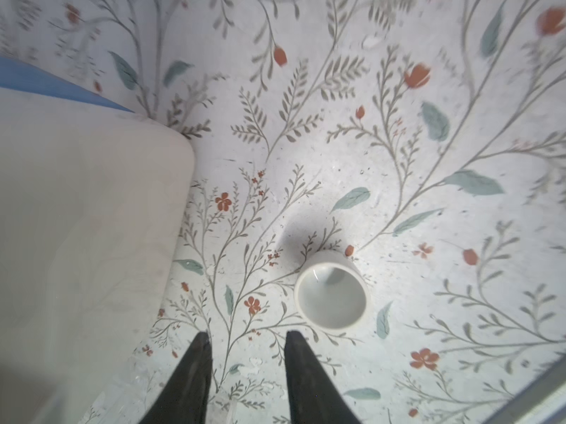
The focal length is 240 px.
Prompt: Find the depth of the small white dish at (x=332, y=293).
Response: I'd say 0.188 metres.

Prompt: Let me check the distance from the small white dish at (x=332, y=293) to pixel (x=248, y=353).
Response: ~0.102 metres

Prompt: Is pixel (x=525, y=21) more than 0.08 metres from where the picture was taken?
Response: Yes

Prompt: Ranking pixel (x=247, y=160) and pixel (x=248, y=353) by distance from the camera, which comes out farther?
Response: It's pixel (x=248, y=353).

Prompt: How distant is pixel (x=400, y=310) from pixel (x=247, y=160)?
Response: About 0.151 metres.

